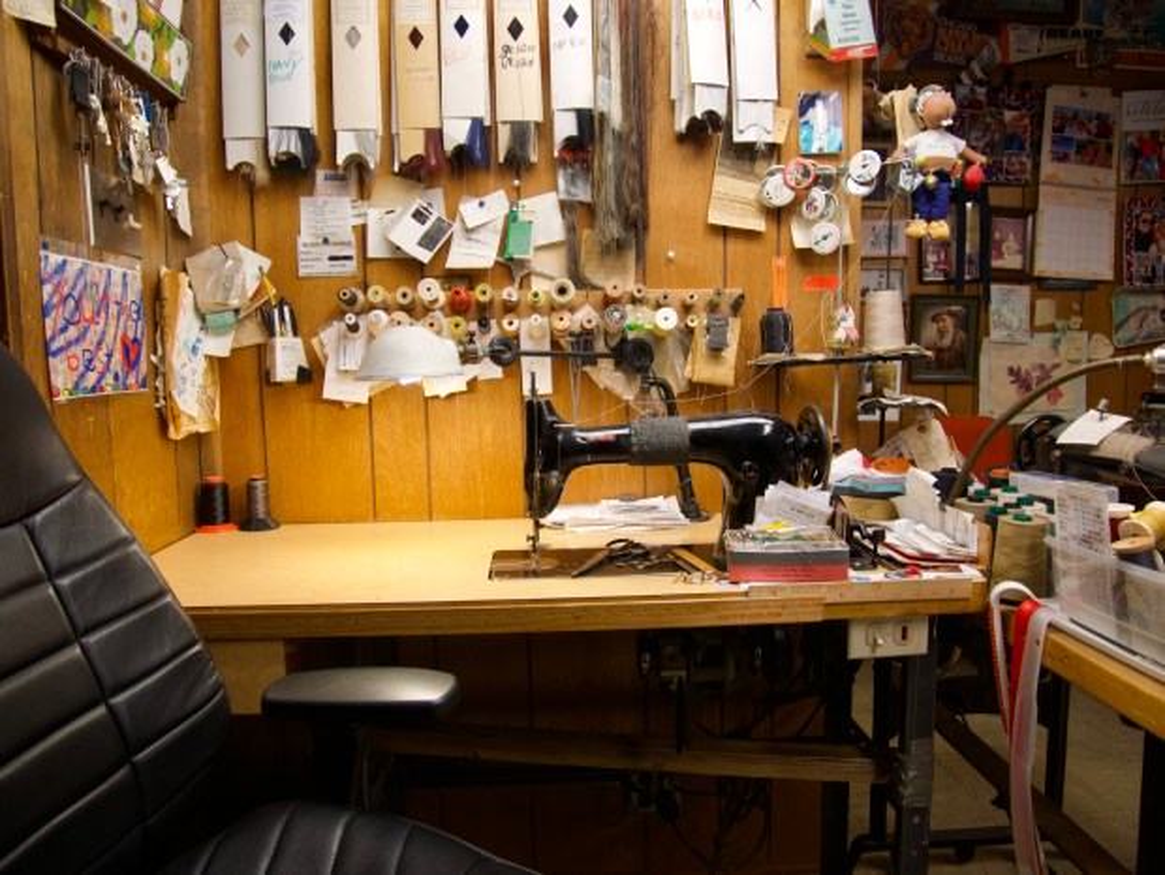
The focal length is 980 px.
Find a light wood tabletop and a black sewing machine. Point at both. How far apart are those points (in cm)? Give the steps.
Light wood tabletop: pixel (481, 603), depth ≈ 136.4 cm
Black sewing machine: pixel (666, 445), depth ≈ 148.8 cm
Gap in the image plane ≈ 34.5 cm
Depth gap = 148.8 − 136.4 = 12.4 cm
Distance = √(gap in the image plane² + depth gap²) = √(34.5² + 12.4²) = 36.7 cm
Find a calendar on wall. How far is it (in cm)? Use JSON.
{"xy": [1075, 233], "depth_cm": 280.9}
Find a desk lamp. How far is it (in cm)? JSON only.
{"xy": [410, 355], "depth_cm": 150.3}
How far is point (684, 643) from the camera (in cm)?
153.5
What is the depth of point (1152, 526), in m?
1.185
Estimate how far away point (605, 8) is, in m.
1.806
